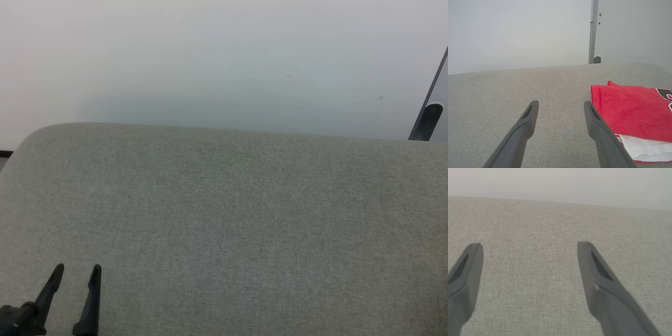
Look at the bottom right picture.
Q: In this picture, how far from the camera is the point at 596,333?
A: roughly 10.5 inches
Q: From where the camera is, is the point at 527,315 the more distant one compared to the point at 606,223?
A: no
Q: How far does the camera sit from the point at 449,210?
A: roughly 17.1 inches
